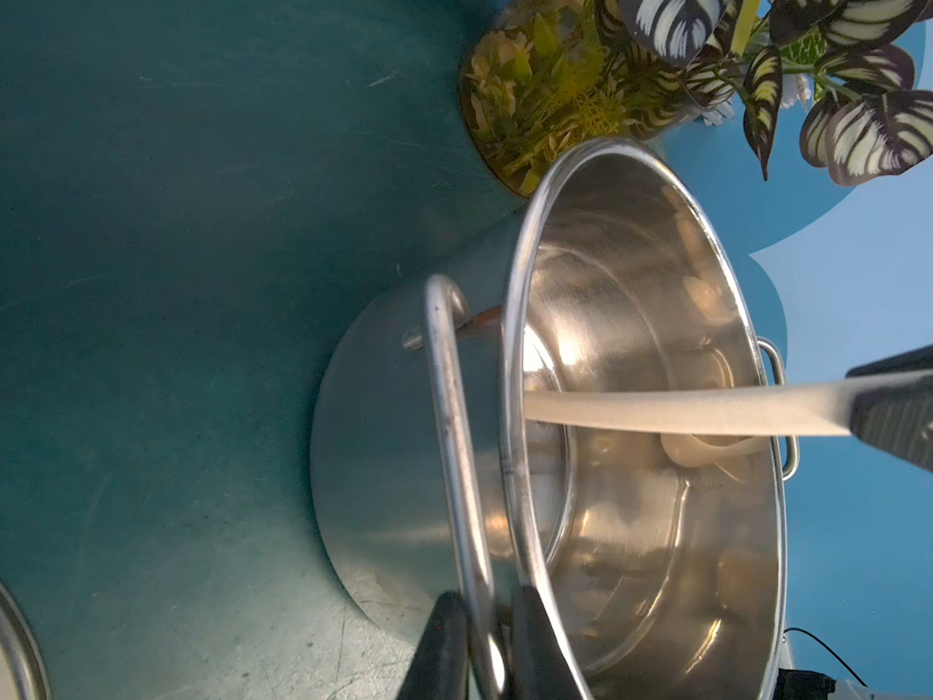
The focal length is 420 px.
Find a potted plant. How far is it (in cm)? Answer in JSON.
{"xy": [664, 21], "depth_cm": 20.3}
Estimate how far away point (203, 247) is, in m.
0.213
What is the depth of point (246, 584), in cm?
20.2
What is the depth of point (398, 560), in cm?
17.2
